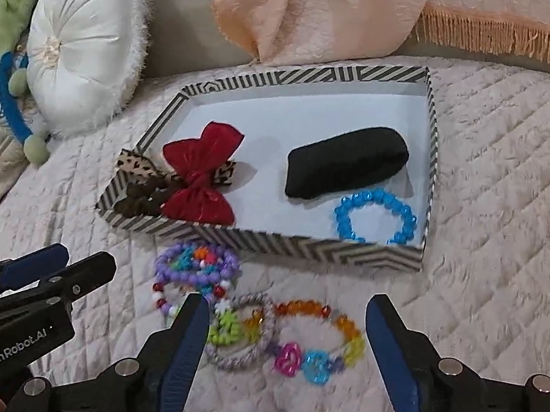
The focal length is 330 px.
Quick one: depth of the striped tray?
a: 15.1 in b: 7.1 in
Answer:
a
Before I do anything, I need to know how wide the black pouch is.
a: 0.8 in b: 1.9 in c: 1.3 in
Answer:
b
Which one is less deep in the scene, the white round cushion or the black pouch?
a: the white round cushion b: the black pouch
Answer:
b
